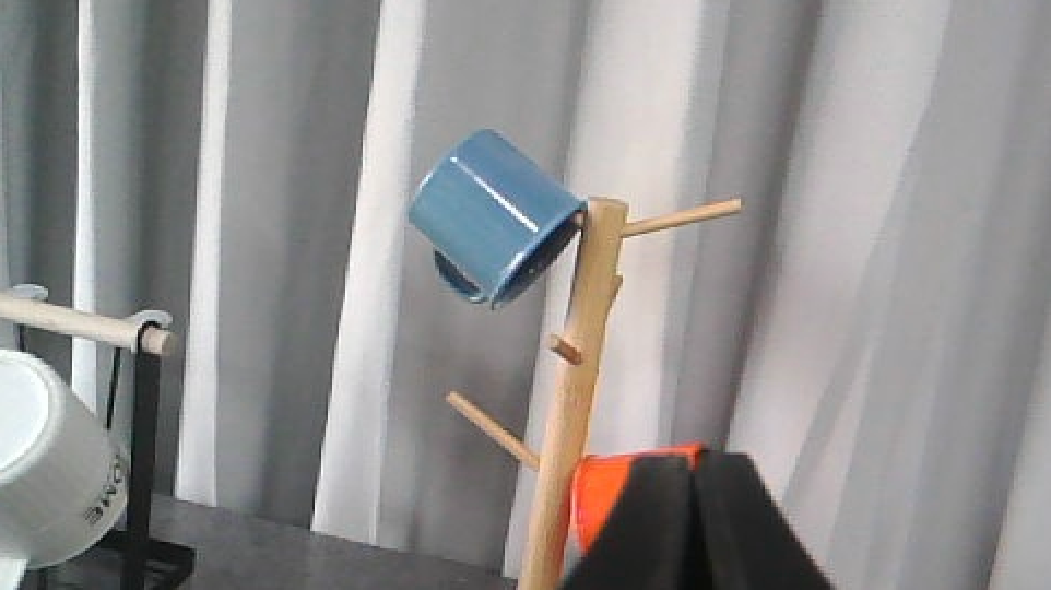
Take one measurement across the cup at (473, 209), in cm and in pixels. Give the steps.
Physical size ≈ 7.6 cm
Endpoints: (429, 173), (544, 267)
Apparent size = √((544 - 429)² + (267 - 173)²) = 149 px
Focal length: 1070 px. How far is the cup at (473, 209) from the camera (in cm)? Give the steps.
Depth = focal length · physical size / apparent size = 1070 · 7.6 / 149 = 54.6 cm
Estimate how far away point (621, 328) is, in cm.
67.3
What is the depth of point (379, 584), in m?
0.695
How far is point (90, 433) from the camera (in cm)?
54.8
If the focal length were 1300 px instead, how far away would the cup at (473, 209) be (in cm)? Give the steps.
Depth = focal length · physical size / apparent size = 1300 · 7.6 / 149 = 66.3 cm
